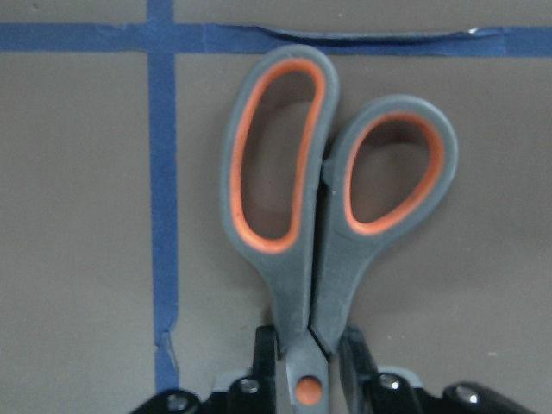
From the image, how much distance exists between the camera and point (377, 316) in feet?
0.506

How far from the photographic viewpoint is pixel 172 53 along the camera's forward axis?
0.468ft

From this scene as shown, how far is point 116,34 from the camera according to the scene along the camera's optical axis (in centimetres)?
14.2

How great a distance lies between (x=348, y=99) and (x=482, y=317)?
97mm

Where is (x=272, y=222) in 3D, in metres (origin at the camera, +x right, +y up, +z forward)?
(-0.002, -0.005, 0.150)

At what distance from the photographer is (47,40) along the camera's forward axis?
0.144 metres

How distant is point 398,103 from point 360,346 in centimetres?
8.4

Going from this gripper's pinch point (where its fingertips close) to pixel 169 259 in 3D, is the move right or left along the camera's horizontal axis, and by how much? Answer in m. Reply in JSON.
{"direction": "left", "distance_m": 0.054}

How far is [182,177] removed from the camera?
149mm

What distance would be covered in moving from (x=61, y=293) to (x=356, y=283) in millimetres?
115

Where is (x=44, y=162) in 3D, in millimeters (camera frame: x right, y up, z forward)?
(-88, 17, 150)

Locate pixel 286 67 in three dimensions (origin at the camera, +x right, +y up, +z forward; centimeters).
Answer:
(0.3, 4.8, 13.5)

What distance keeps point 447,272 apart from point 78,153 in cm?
14.5

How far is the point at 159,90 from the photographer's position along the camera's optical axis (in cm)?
14.5

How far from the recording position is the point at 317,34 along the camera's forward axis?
0.139m

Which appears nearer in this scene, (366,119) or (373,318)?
(366,119)

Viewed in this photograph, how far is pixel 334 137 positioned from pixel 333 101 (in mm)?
13

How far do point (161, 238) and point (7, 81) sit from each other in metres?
0.080

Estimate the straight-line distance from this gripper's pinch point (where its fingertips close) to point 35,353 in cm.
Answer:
11.1

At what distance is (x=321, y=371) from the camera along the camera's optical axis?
0.142m

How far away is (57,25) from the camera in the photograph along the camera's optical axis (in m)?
0.143

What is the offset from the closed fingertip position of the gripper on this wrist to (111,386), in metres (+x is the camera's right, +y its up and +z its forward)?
(-0.080, -0.015, 0.003)

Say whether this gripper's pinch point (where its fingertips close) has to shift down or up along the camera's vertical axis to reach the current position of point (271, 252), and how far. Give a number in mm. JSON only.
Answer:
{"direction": "up", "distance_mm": 43}
